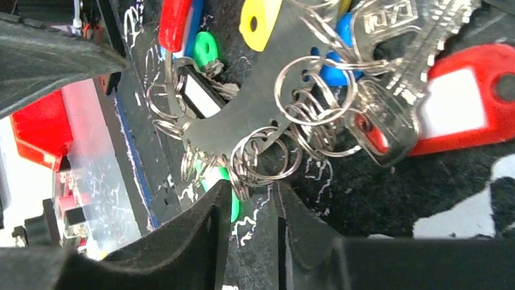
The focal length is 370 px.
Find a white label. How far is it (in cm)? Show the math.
Location: (453, 107)
Opposite edges: (418, 109), (481, 96)
Apparent span = sqrt((481 - 418)^2 + (109 - 96)^2) = 64 px
Actual span ≈ 1.5 cm
Distance = focal length * actual span / apparent span = 370 * 1.5 / 64 = 8.7 cm
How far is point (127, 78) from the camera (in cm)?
30.5
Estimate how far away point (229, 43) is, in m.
0.167
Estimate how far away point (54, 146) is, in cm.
59.6
